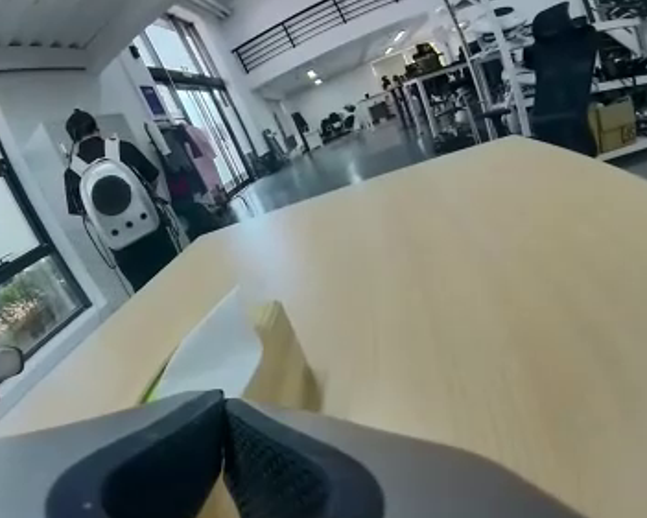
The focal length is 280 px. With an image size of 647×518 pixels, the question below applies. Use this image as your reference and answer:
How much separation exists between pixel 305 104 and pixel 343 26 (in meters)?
1.576

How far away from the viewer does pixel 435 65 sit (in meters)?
3.583

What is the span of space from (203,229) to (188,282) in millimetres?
2583

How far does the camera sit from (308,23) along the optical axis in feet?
14.042

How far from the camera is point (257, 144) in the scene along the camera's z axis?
460.3cm

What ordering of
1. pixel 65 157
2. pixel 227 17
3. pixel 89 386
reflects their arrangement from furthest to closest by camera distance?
pixel 227 17 → pixel 65 157 → pixel 89 386

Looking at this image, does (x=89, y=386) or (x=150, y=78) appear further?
(x=150, y=78)

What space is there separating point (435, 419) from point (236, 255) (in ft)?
1.698

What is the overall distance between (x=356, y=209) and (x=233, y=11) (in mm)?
5963

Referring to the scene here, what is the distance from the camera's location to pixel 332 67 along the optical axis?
456.3 centimetres

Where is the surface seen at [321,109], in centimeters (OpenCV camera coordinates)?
(8.2, -272.4, 488.5)

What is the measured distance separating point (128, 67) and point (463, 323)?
4011 millimetres

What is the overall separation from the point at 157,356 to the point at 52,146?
192.6 cm

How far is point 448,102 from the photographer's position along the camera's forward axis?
12.514 feet

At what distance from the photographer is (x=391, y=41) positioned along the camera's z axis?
4.560m

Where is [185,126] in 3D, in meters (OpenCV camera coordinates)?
(-1.525, -1.594, 2.788)

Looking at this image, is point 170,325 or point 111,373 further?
point 170,325

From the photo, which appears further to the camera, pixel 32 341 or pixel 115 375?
pixel 32 341

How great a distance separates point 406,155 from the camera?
2.851m

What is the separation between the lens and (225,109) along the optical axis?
14.017ft

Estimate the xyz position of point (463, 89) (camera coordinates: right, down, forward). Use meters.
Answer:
(2.067, -2.285, 3.614)

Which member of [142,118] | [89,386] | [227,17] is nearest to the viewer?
[89,386]

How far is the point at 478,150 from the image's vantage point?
0.669 m
